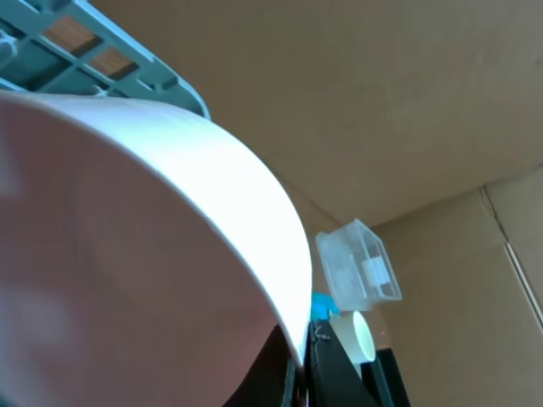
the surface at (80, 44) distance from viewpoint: 259 mm
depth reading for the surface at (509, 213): 1134 mm
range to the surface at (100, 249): 134 mm
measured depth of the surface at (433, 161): 885 mm
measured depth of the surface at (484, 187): 1191 mm
